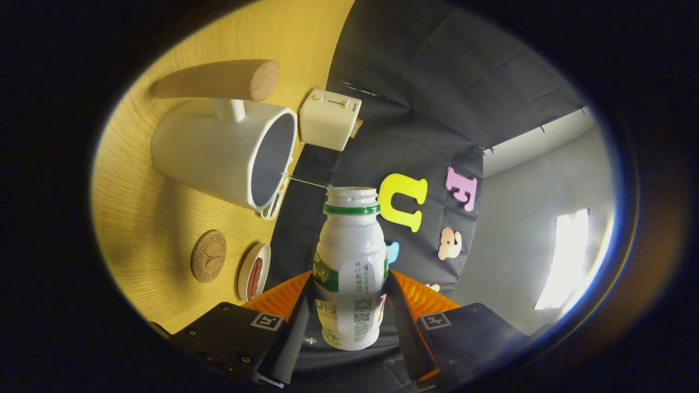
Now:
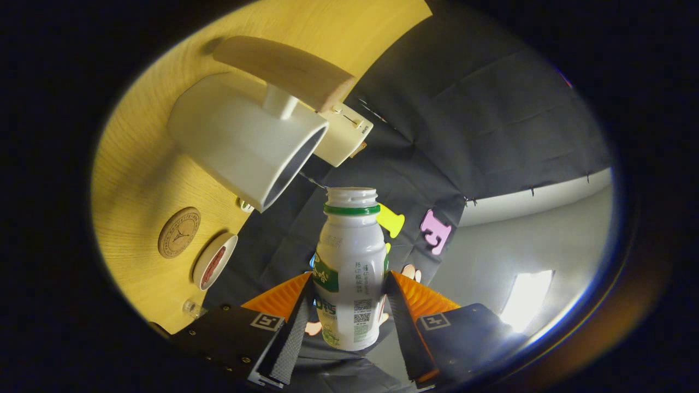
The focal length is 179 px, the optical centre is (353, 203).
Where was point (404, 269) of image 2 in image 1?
[442, 234]
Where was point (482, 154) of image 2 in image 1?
[480, 102]
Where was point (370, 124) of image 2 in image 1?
[358, 101]
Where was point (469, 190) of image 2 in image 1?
[482, 138]
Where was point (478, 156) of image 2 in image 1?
[477, 105]
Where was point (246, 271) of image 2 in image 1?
[291, 274]
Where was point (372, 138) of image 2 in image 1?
[367, 114]
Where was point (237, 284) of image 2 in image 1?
hidden
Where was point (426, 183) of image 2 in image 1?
[437, 143]
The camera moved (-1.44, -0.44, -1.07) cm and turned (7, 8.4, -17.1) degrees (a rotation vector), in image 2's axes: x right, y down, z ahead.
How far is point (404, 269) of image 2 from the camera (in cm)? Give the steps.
Same point in image 1: (442, 234)
Lens distortion: too large to triangulate
Depth ≈ 97.5 cm
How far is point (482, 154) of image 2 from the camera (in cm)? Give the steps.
Same point in image 1: (480, 102)
Lens distortion: too large to triangulate
Depth ≈ 83.9 cm
